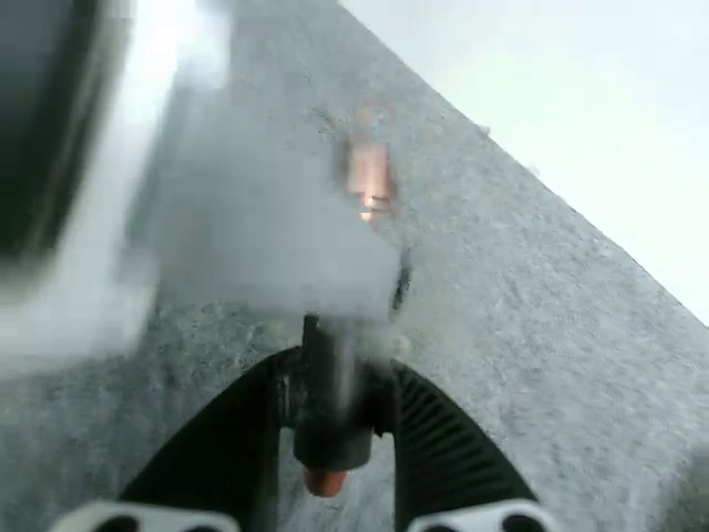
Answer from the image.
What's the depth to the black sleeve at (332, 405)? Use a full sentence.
The distance between the lens and the black sleeve at (332, 405) is 113 mm.

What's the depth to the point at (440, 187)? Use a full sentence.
The distance between the lens and the point at (440, 187) is 400 mm.

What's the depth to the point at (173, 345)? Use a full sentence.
The distance between the lens and the point at (173, 345) is 209 mm.

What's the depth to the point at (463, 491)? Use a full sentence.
The distance between the lens and the point at (463, 491) is 84 mm.

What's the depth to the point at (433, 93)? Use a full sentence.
The distance between the lens and the point at (433, 93) is 531 mm.

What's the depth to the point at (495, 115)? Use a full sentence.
The distance between the lens and the point at (495, 115) is 494 mm.

